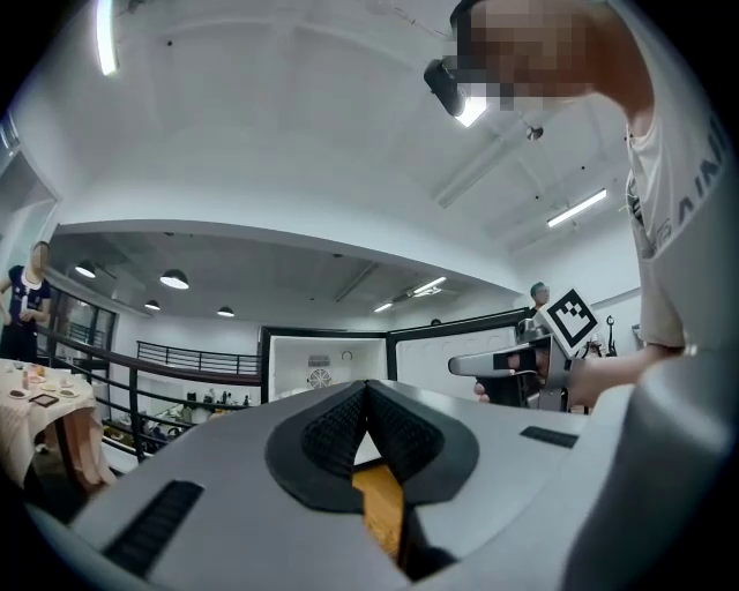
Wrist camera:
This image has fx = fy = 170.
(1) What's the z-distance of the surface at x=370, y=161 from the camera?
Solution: 215.8 cm.
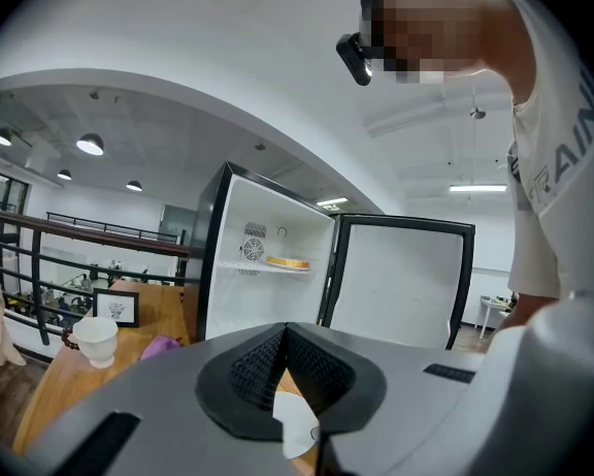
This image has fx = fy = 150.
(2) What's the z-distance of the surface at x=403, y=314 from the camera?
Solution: 37.3 cm.
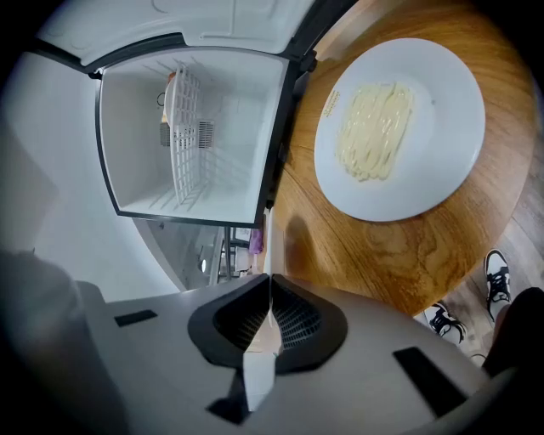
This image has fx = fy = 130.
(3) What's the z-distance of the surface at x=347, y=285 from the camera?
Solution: 9.6 cm.
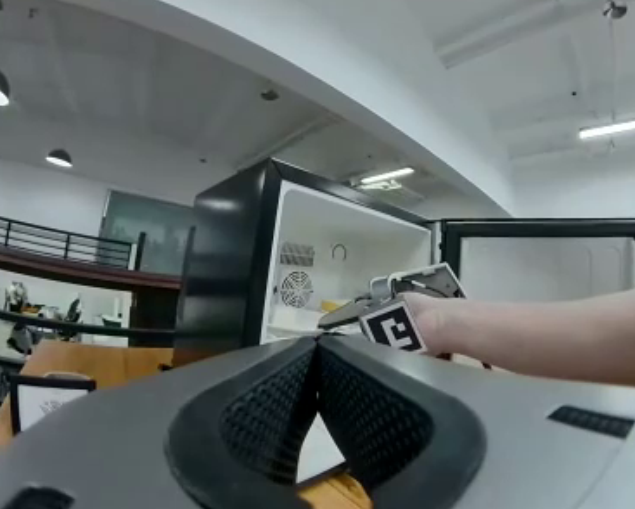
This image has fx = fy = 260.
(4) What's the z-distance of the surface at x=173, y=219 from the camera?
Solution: 531.5 cm.
